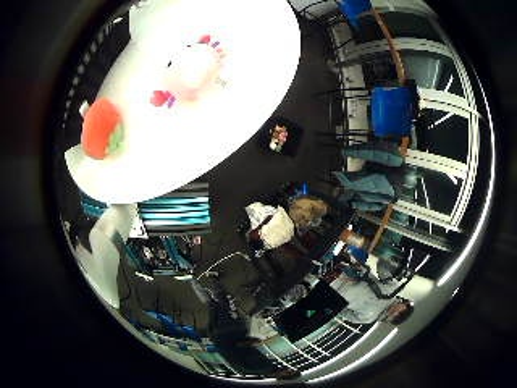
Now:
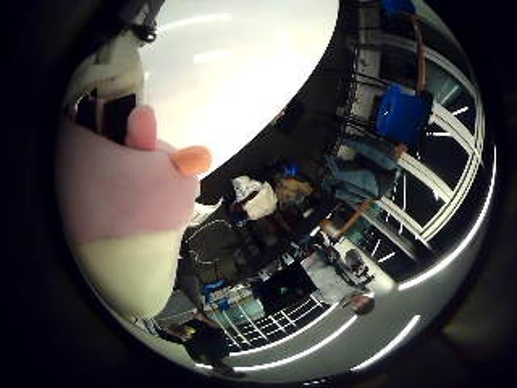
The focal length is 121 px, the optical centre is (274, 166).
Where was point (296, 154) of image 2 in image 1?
[305, 177]
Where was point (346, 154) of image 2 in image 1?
[354, 167]
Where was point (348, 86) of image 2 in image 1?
[339, 104]
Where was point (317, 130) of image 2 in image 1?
[321, 151]
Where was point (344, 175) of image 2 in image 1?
[356, 184]
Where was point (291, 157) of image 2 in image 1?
[301, 182]
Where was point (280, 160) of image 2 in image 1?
[290, 185]
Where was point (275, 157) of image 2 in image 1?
[285, 182]
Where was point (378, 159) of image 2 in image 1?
[384, 159]
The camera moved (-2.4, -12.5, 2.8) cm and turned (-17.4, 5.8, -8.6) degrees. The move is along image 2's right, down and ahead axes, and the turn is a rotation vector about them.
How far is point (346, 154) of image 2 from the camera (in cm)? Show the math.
Same point in image 1: (354, 167)
Lens distortion: too large to triangulate
Depth by eye ≈ 194.0 cm
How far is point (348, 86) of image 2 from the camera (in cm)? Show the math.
Same point in image 1: (339, 104)
Lens distortion: too large to triangulate
Depth by eye ≈ 147.1 cm
